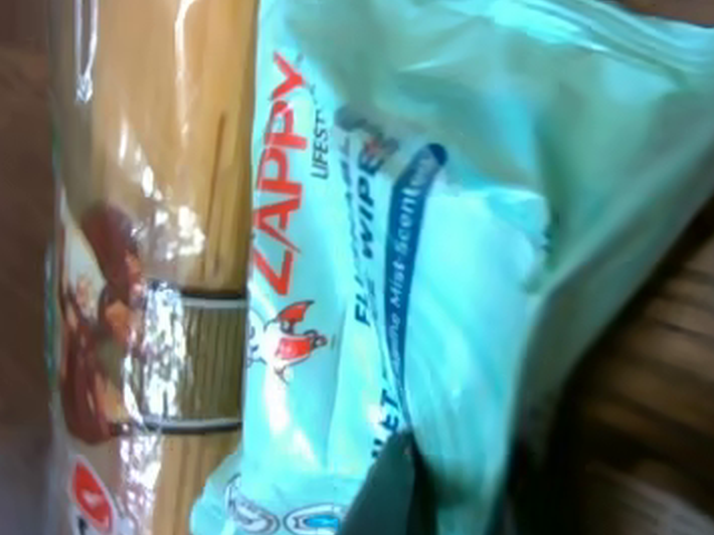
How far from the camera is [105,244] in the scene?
5.20 inches

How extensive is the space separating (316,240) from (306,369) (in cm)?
2.1

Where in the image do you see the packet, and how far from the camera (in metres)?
(423, 220), 0.076 metres

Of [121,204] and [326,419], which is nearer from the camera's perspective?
[326,419]

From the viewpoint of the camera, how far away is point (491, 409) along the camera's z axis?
77 millimetres

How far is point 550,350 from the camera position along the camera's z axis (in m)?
0.08

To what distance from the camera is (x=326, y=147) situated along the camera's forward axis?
0.09 metres

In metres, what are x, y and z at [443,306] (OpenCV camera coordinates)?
(0.010, 0.005, 0.077)

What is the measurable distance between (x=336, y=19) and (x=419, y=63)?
1.6 centimetres

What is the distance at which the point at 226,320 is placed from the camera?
5.19 inches

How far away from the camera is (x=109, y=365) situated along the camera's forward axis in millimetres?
137

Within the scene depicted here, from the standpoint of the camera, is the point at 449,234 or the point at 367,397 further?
the point at 367,397

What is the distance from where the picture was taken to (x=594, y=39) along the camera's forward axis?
3.23 inches

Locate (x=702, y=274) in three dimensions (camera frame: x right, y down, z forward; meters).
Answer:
(0.047, 0.001, 0.083)

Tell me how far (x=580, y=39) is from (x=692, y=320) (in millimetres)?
42

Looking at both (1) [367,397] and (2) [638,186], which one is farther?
(1) [367,397]

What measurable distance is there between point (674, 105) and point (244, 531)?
101 mm

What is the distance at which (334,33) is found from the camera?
0.310ft
